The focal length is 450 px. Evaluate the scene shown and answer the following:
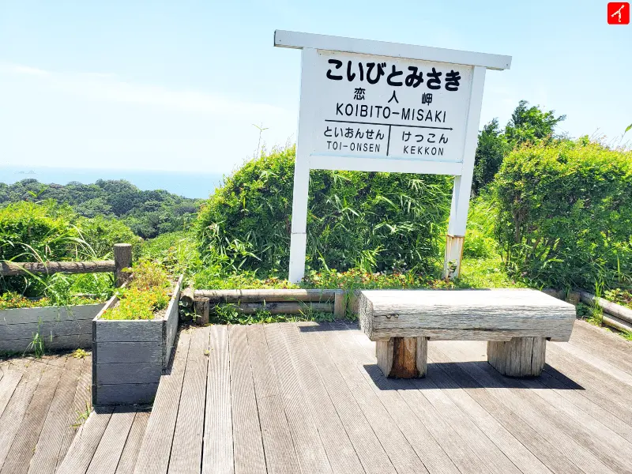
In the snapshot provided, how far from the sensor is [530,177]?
18.0 ft

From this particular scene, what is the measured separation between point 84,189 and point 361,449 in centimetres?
1900

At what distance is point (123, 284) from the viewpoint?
4.50 m

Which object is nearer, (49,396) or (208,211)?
(49,396)

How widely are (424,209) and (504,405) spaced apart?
3520 mm

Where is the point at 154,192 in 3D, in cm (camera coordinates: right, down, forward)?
(-690, -191, 1908)

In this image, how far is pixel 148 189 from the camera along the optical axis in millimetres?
18547

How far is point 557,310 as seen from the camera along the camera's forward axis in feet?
10.8

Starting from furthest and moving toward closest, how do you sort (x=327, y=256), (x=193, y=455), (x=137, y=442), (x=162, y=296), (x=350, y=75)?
(x=327, y=256) → (x=350, y=75) → (x=162, y=296) → (x=137, y=442) → (x=193, y=455)

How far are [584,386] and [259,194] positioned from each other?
410cm

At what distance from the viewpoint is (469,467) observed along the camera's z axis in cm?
235

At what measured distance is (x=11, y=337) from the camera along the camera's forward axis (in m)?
4.46

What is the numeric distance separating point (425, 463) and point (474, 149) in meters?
3.79

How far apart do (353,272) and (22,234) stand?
146 inches

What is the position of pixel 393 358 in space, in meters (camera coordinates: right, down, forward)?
(0.57, 0.90, 3.30)

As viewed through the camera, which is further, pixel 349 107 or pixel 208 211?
pixel 208 211

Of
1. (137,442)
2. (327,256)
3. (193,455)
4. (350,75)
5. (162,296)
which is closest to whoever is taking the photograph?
(193,455)

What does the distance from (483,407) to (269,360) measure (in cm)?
161

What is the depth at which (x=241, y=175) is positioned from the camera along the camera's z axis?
5961 mm

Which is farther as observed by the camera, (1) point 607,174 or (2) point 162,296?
(1) point 607,174

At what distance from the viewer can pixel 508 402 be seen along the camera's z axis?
9.95 ft

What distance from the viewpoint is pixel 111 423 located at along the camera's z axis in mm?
3199

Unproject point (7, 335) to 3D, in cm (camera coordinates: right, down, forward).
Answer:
(-308, 98, 445)
